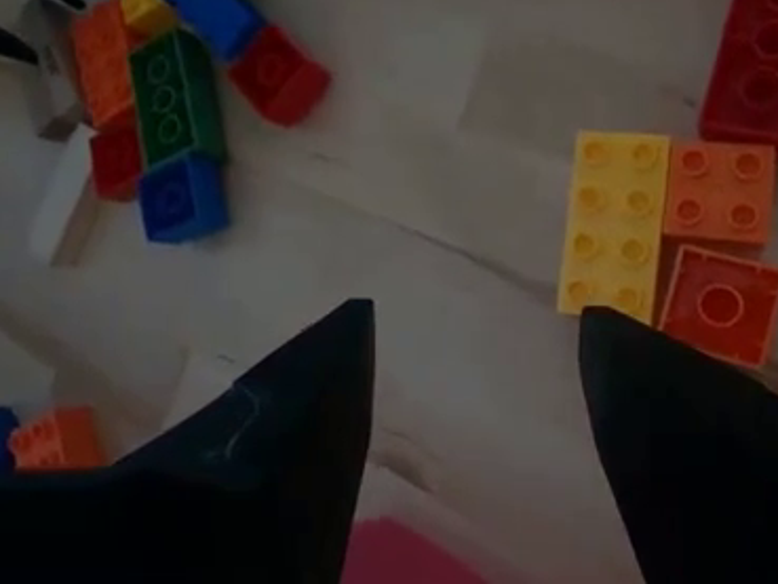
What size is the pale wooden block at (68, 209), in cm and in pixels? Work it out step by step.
True size ≈ 5.9 cm
Opposite edges: (47, 261), (90, 156)
Apparent size = √((90 - 47)² + (261 - 156)²) = 113 px
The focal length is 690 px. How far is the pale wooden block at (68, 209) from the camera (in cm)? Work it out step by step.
Depth = focal length × true size / apparent size = 690 × 5.9 / 113 = 36.0 cm
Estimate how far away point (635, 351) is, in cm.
8.6
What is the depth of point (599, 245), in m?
0.23
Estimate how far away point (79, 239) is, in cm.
35.8
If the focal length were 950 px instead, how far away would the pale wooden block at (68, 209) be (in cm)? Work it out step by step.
Depth = focal length × true size / apparent size = 950 × 5.9 / 113 = 49.6 cm
